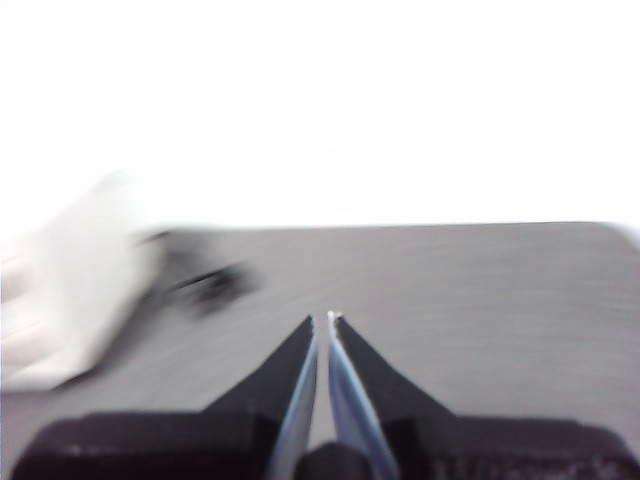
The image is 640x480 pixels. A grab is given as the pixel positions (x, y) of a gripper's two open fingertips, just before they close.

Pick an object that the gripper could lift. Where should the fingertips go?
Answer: [[181, 294], [241, 291]]

